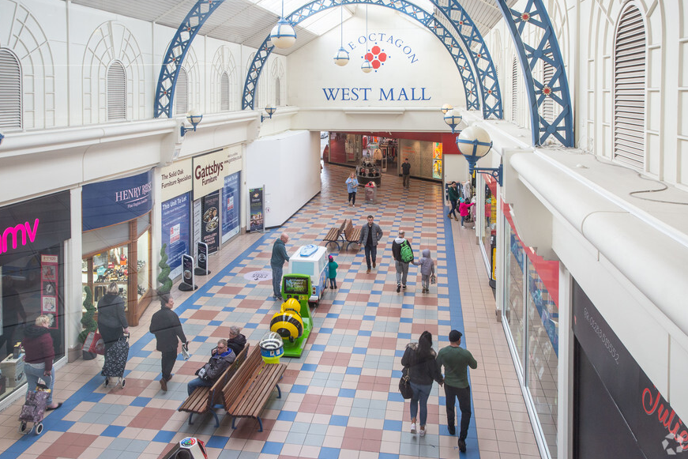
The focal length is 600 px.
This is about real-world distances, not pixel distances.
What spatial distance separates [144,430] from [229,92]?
39.5 ft

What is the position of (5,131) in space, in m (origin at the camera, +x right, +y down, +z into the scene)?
(-4.32, -1.25, 7.65)

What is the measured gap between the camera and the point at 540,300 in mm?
7208

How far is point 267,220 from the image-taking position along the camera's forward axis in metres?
19.7

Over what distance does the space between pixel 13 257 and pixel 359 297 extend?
6.97 m

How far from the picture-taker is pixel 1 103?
25.1 ft

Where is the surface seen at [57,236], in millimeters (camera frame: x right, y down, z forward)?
(-4270, 106, 8937)

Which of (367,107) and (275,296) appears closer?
(275,296)

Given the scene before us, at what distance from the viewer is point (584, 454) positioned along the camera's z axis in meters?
5.30

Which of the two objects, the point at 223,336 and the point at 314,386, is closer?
the point at 314,386

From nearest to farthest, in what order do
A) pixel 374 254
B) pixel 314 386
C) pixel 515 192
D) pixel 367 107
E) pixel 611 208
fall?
pixel 611 208 < pixel 515 192 < pixel 314 386 < pixel 374 254 < pixel 367 107

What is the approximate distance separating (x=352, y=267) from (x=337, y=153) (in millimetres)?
26379

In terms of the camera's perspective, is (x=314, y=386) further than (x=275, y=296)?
No

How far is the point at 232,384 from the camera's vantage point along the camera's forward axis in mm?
7569

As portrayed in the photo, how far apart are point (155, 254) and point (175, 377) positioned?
432 cm

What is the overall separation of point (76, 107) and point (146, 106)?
2809mm

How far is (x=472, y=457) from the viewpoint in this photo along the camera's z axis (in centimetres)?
687

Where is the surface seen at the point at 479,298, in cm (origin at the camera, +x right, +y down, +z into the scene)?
(287, 145, 1269)

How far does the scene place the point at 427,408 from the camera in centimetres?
810

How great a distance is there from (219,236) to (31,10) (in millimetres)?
9096

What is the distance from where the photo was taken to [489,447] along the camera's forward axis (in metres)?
7.07

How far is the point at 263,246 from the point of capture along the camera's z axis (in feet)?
56.7

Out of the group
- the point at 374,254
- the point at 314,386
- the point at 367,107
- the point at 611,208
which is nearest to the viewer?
the point at 611,208
